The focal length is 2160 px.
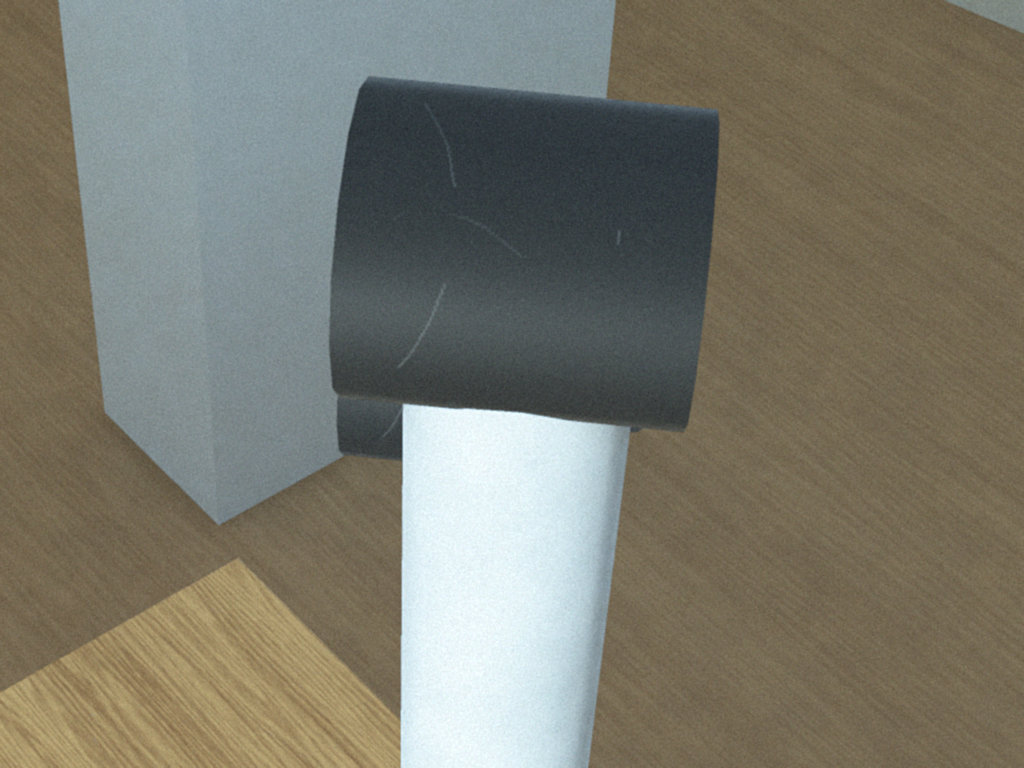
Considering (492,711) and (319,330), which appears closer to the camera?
(492,711)

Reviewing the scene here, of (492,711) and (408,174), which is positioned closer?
(408,174)

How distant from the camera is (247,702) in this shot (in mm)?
1243

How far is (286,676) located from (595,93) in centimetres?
139.5

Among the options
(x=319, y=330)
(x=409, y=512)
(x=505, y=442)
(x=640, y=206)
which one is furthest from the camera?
(x=319, y=330)

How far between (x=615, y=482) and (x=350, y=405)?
0.169 meters

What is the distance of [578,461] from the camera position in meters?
0.449

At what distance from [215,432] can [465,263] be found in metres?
2.035

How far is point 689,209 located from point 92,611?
6.863 ft

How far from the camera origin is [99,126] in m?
2.287

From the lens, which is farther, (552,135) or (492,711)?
(492,711)

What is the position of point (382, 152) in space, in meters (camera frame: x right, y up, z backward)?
(-0.024, 0.044, -0.407)

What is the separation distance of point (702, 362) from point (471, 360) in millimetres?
2364

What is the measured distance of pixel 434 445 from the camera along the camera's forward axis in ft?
1.482

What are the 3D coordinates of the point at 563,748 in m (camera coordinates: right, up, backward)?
(0.013, -0.090, -0.534)

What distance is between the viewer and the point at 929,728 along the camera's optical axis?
2.351m

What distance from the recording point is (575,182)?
15.95 inches

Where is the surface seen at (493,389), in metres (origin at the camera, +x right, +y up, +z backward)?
(-0.004, -0.001, -0.419)

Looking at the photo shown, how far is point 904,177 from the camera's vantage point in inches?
120.68

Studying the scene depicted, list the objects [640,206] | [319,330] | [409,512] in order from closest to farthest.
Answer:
[640,206] → [409,512] → [319,330]

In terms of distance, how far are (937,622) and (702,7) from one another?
1253 millimetres

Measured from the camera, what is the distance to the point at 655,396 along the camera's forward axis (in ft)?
1.361

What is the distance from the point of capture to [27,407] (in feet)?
8.672
